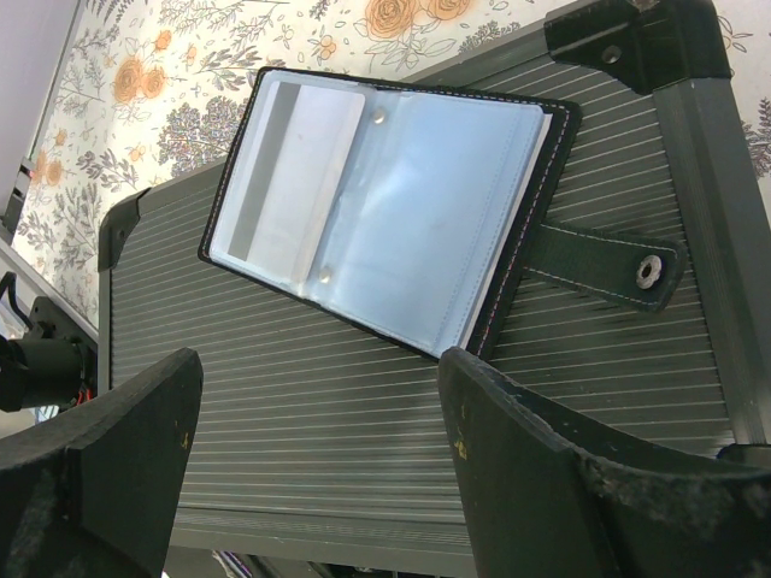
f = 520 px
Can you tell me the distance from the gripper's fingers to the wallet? Around 9.4 cm
